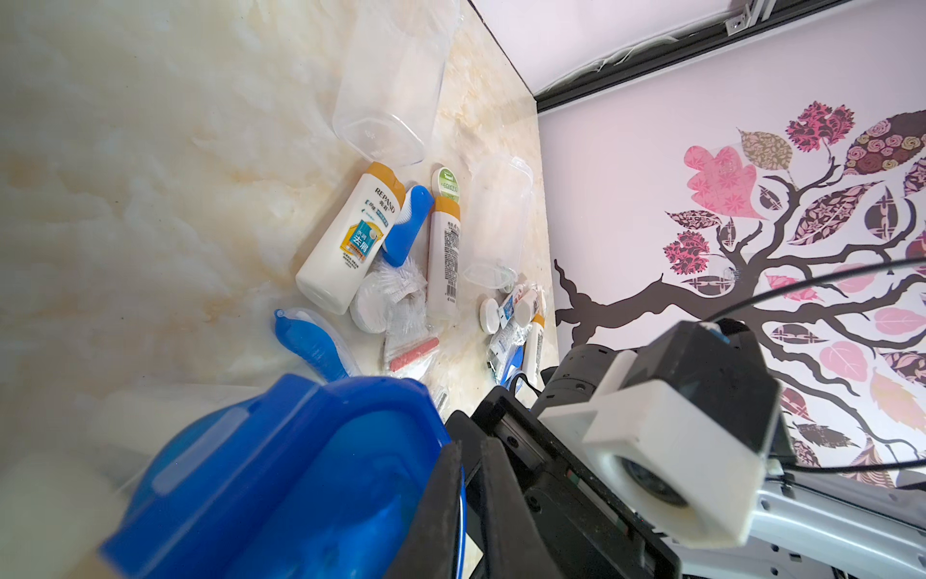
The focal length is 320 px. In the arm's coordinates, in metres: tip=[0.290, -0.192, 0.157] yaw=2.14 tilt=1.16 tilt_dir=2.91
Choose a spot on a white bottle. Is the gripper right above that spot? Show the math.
White bottle: at (351, 235)
Where the gripper would land: (225, 415)
Error right in the picture ≈ 0.053 m
Error up in the picture ≈ 0.106 m
Picture right, in the arm's axes = (cos(yaw), sin(yaw)) = (cos(2.14), sin(2.14)) = (-0.539, 0.842)
Picture up, in the arm's axes = (-sin(yaw), cos(yaw)) = (-0.842, -0.539)
Move = error right × picture right + error up × picture up = 0.053 × (-0.539, 0.842) + 0.106 × (-0.842, -0.539) = (-0.118, -0.013) m
New position = tip + move = (0.290, -0.192) + (-0.118, -0.013) = (0.172, -0.205) m
Length of the move = √((-0.118)² + (-0.013)²) = 0.119 m
Lined up (within 0.02 m)? 0.119 ≥ 0.02, so no
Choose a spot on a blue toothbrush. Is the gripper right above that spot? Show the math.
Blue toothbrush: at (408, 226)
Where the gripper would land: (225, 415)
Error right in the picture ≈ 0.125 m
Error up in the picture ≈ 0.140 m
Picture right, in the arm's axes = (cos(yaw), sin(yaw)) = (cos(2.14), sin(2.14)) = (-0.539, 0.842)
Picture up, in the arm's axes = (-sin(yaw), cos(yaw)) = (-0.842, -0.539)
Move = error right × picture right + error up × picture up = 0.125 × (-0.539, 0.842) + 0.140 × (-0.842, -0.539) = (-0.185, 0.030) m
New position = tip + move = (0.290, -0.192) + (-0.185, 0.030) = (0.105, -0.162) m
Length of the move = √((-0.185)² + 0.030²) = 0.187 m
Lined up (within 0.02 m)? 0.187 ≥ 0.02, so no
